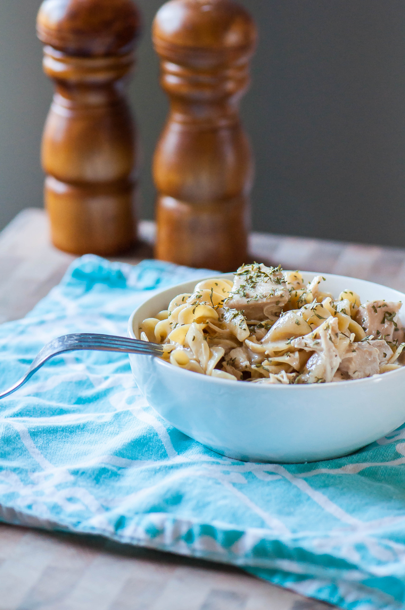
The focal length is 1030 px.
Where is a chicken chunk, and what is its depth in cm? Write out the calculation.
Location: (321, 352)
Endpoints: (313, 382), (330, 316)
Apparent size = √((330 − 313)² + (382 − 316)²) = 68 px
Real size ≈ 3.8 cm
Distance from the camera = focal length × real size / apparent size = 1030 × 3.8 / 68 = 57.6 cm
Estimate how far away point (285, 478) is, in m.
0.563
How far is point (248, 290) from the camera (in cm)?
62.4
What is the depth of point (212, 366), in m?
0.576
